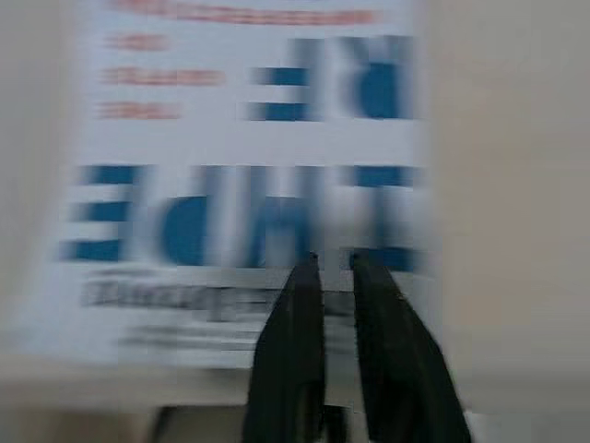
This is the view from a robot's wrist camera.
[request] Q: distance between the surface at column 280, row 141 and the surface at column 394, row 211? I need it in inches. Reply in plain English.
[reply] The direct distance between the surface at column 280, row 141 and the surface at column 394, row 211 works out to 1.9 inches.
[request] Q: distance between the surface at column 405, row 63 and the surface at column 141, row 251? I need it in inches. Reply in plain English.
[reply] The direct distance between the surface at column 405, row 63 and the surface at column 141, row 251 works out to 4.6 inches.
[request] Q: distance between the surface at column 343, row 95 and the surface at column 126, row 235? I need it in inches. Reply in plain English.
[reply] The direct distance between the surface at column 343, row 95 and the surface at column 126, row 235 works out to 3.7 inches.
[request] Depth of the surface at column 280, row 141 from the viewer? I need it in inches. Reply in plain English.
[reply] The surface at column 280, row 141 has a depth from the camera of 5.4 inches.
